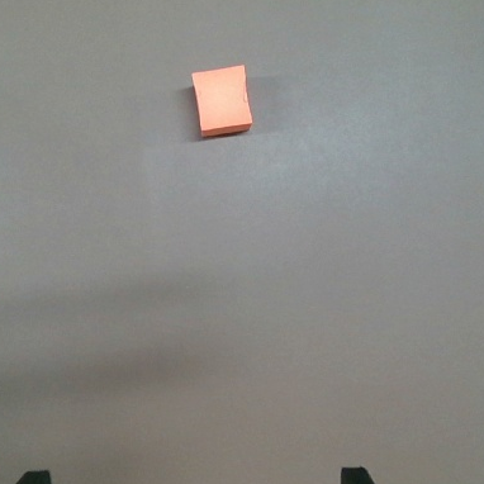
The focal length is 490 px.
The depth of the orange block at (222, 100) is 55.6 cm.
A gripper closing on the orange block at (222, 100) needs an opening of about 6.1 cm.
